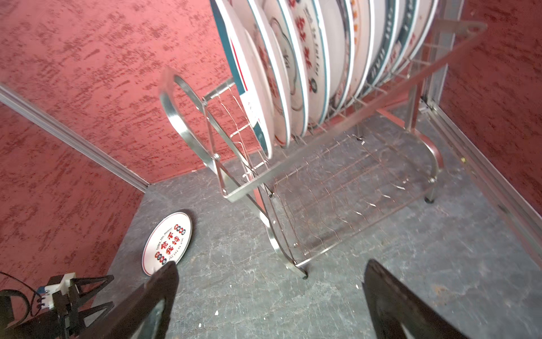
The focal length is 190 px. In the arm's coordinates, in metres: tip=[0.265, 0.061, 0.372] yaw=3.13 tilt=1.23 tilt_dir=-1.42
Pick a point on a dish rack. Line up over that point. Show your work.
Dish rack: pixel (249, 186)
Going straight down, the gripper lands at: (352, 329)
Error right in the image ≈ -0.040 m
Error up in the image ≈ 0.089 m
Image right, in the arm's axes = (cos(yaw), sin(yaw)) = (cos(3.13), sin(3.13)) = (-1.000, 0.012)
Image up, in the arm's axes = (-sin(yaw), cos(yaw)) = (-0.012, -1.000)
Move = error right * image right + error up * image up = -0.040 * (-1.000, 0.012) + 0.089 * (-0.012, -1.000) = (0.039, -0.089) m
New position = tip + move = (0.265, 0.061) + (0.039, -0.089) = (0.304, -0.028) m
Length of the move = sqrt(0.039^2 + (-0.089)^2) = 0.097 m
Lined up before the move (within 0.02 m)? 0.097 >= 0.02, so no
